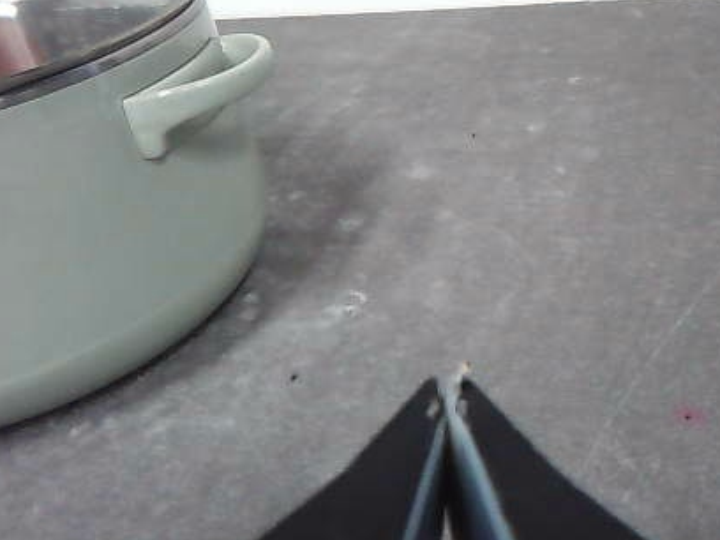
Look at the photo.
**The pot @ 48,230 — depth? Reply in plain English.**
From where the picture was taken, the pot @ 48,230 is about 11.6 inches away.

**The point at 472,315 — depth? Reply in plain English.**
From where the picture was taken, the point at 472,315 is about 14.0 inches away.

**The point at 595,440 — depth? Reply in plain English.**
From where the picture was taken, the point at 595,440 is about 11.1 inches away.

**The point at 650,507 — depth? Reply in plain English.**
From where the picture was taken, the point at 650,507 is about 10.0 inches away.

